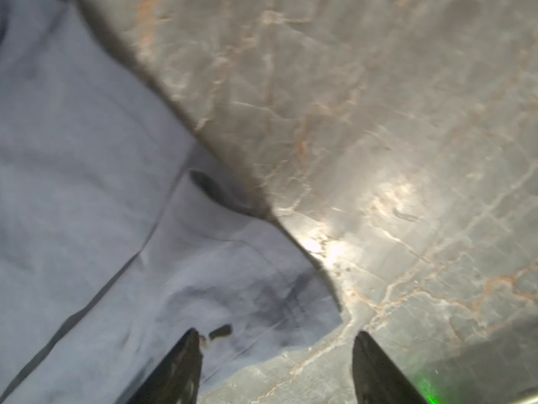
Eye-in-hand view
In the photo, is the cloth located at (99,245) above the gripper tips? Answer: Yes.
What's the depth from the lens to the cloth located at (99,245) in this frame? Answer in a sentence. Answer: Along the camera's viewing axis, the cloth located at (99,245) is 0.150m out.
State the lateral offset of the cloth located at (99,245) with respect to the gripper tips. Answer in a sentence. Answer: Laterally, the cloth located at (99,245) lies away from the gripper tips by 0.105m to the left.
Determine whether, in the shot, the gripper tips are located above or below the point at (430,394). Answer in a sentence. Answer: In the shot, the gripper tips are above the point at (430,394).
